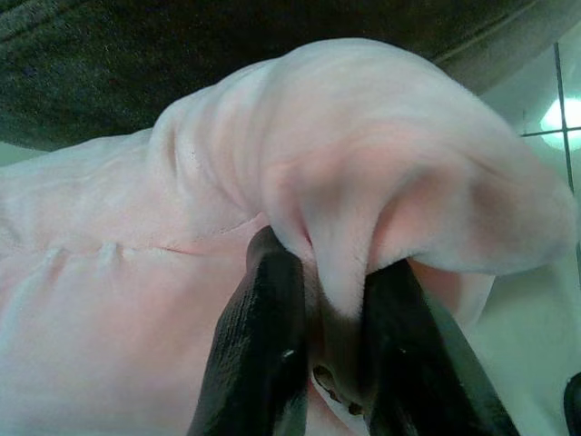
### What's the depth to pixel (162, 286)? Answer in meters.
0.114 m

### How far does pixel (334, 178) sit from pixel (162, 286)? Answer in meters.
0.072 m

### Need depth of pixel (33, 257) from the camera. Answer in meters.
0.129 m

